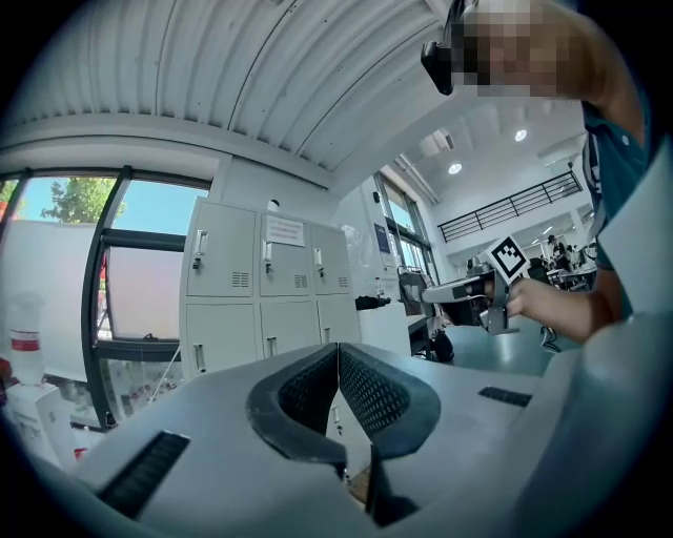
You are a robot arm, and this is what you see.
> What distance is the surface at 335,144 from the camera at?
1.50 m.
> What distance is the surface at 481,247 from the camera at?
5.13 m.
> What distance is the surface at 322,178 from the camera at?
1.75 m.
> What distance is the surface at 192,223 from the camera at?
0.54 m.
